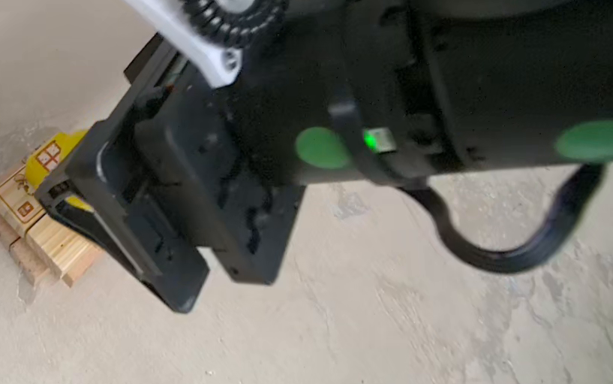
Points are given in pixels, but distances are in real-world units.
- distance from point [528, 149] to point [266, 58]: 6.6 cm.
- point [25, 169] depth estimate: 26.9 cm.
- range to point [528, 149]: 13.7 cm.
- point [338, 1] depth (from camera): 14.5 cm.
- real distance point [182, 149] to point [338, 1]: 5.9 cm.
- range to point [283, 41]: 15.0 cm.
